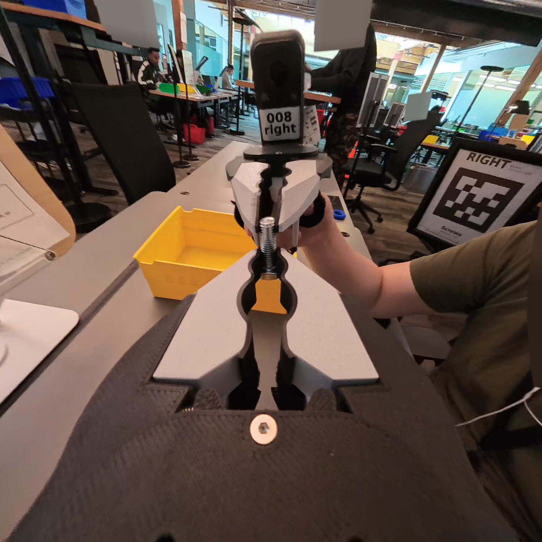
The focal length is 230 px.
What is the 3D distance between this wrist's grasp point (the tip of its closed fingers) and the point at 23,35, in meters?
2.826

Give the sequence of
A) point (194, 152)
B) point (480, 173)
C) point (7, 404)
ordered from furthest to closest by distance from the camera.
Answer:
point (194, 152), point (480, 173), point (7, 404)

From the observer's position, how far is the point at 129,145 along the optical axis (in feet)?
2.962

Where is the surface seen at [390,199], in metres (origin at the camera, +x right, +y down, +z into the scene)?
(1.790, -1.073, 3.397)

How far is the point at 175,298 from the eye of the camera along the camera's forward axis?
1.453ft

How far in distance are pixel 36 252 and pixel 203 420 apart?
0.368 metres

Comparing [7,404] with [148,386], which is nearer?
[148,386]

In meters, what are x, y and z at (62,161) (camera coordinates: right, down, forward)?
(-1.422, -0.746, 1.551)

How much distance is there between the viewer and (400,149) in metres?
2.151

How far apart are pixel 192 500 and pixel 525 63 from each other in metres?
8.086

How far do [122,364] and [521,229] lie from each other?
0.471 m

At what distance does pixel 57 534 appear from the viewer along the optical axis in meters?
0.038

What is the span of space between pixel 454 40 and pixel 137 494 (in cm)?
787.7

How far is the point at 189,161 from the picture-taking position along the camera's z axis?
3446 mm

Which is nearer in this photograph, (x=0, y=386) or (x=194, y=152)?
(x=0, y=386)

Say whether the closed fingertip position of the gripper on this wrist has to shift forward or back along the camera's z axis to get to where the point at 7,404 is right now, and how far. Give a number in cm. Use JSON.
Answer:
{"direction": "forward", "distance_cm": 12.9}

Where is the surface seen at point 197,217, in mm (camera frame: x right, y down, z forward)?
(-176, -127, 543)

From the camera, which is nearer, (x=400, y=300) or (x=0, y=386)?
(x=0, y=386)

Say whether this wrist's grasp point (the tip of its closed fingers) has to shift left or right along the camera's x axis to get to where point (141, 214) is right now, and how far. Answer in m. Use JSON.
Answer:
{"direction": "left", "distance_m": 0.388}

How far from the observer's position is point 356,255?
41.6cm

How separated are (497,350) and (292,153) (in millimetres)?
385

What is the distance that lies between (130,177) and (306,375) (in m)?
1.052

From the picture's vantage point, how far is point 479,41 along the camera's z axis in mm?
4740

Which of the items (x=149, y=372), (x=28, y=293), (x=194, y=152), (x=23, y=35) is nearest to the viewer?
(x=149, y=372)

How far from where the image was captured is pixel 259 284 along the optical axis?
0.399m

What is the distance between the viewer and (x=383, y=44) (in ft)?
16.374

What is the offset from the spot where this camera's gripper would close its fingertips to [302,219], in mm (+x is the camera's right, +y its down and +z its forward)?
(29, -32, 52)
